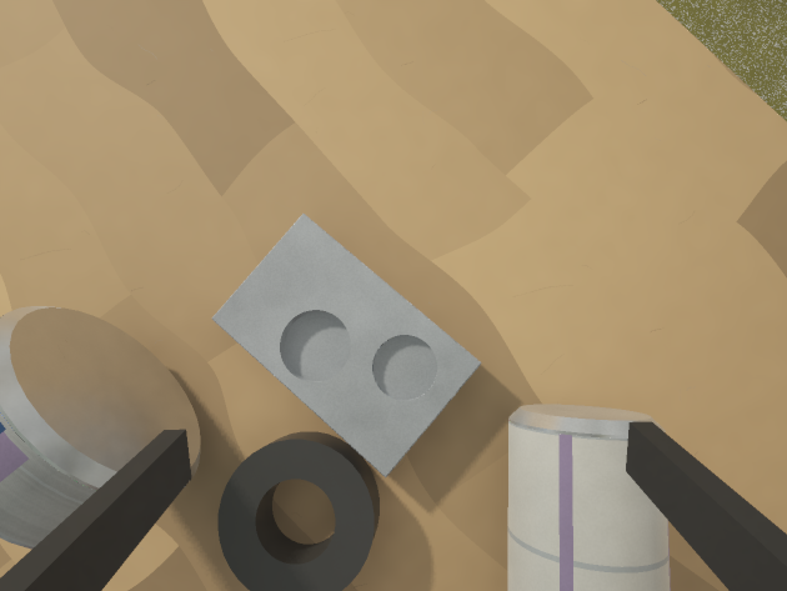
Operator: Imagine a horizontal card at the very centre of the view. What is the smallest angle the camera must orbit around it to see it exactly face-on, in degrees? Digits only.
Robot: 9
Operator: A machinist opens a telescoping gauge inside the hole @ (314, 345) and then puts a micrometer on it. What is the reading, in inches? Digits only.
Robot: 1.2
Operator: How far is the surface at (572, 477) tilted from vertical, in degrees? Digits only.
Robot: 66
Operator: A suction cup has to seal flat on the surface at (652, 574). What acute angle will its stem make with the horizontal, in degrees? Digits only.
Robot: 59
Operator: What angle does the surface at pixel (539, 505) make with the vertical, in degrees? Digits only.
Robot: 42
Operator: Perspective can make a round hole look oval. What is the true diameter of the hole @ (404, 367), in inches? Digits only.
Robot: 1.1
